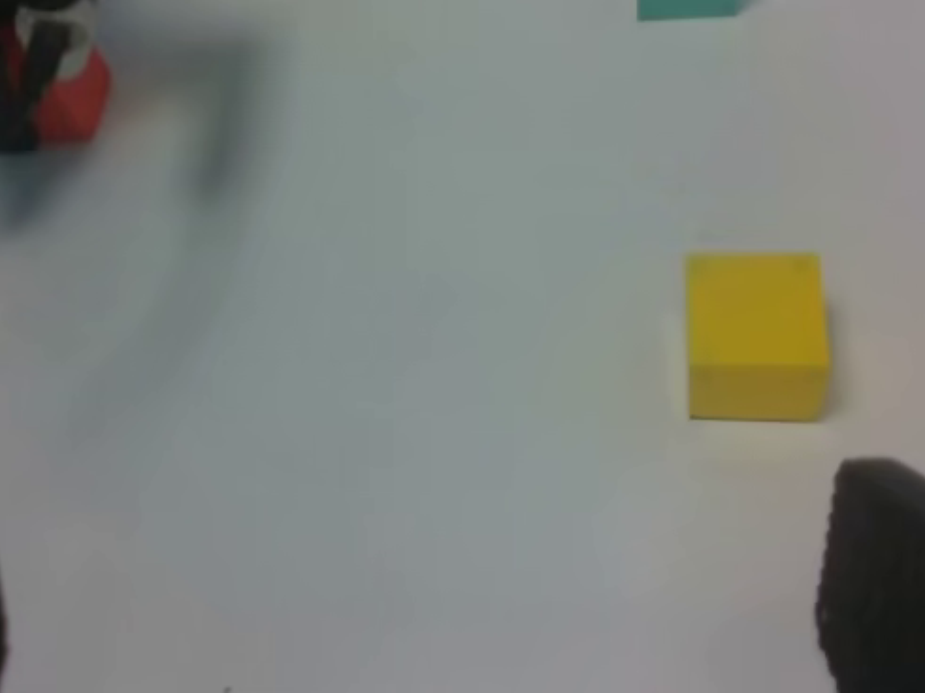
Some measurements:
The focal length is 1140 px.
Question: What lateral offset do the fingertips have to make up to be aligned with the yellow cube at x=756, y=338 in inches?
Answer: Right 4.6 in.

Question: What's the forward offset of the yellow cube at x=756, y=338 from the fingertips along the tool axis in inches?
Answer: 7.7 in.

